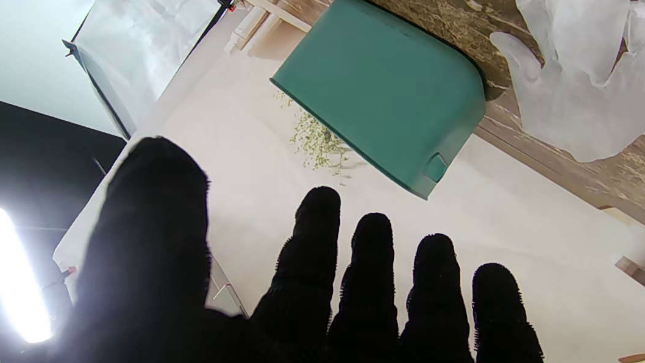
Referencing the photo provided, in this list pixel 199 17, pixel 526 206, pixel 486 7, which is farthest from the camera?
pixel 199 17

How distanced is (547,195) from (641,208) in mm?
176

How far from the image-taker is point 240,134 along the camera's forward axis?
0.977m

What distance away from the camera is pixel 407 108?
34.6 cm

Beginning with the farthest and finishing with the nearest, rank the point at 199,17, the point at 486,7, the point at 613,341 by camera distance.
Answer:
the point at 199,17, the point at 613,341, the point at 486,7

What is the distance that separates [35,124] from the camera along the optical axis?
2.940 m

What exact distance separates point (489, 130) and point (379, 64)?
27.6 centimetres

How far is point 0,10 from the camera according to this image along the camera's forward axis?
97.02 inches

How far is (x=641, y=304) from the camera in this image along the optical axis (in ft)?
1.453

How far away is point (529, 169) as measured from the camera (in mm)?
566

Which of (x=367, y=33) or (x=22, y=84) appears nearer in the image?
(x=367, y=33)

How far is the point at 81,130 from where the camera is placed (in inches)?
128.16

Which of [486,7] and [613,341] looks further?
[613,341]

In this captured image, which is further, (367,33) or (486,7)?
(367,33)

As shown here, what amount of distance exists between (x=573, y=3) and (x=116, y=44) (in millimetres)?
3460

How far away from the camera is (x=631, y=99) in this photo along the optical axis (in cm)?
18.8

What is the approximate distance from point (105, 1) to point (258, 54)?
112.32 inches

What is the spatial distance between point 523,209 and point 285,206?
52.2cm

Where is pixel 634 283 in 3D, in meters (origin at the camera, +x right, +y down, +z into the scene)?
(0.456, 0.149, 0.453)

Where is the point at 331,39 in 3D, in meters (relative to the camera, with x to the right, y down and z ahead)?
(0.012, -0.172, 0.406)

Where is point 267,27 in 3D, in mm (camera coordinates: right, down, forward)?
(-166, -475, 1042)

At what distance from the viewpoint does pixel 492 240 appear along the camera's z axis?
0.574 m

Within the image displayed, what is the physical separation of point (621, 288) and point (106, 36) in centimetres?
363.8
